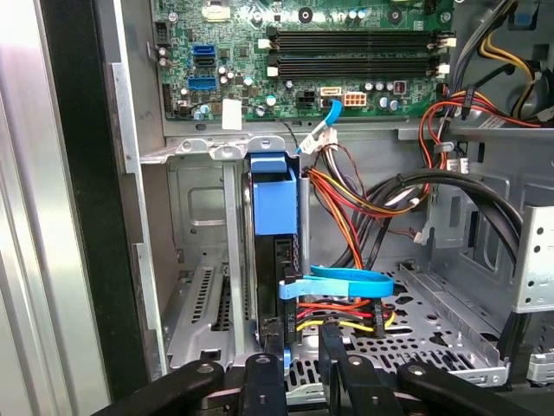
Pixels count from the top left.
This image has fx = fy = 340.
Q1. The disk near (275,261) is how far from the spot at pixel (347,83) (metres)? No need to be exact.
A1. About 0.18 metres, straight-line.

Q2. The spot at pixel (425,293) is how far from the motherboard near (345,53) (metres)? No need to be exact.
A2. About 0.21 metres, straight-line.

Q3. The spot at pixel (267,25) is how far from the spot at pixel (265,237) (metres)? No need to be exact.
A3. About 0.19 metres, straight-line.

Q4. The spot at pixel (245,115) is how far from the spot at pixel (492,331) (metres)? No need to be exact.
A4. About 0.25 metres, straight-line.

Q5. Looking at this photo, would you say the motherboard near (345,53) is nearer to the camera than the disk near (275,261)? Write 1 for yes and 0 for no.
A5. 0

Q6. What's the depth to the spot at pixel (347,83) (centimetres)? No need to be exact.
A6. Approximately 29 centimetres.

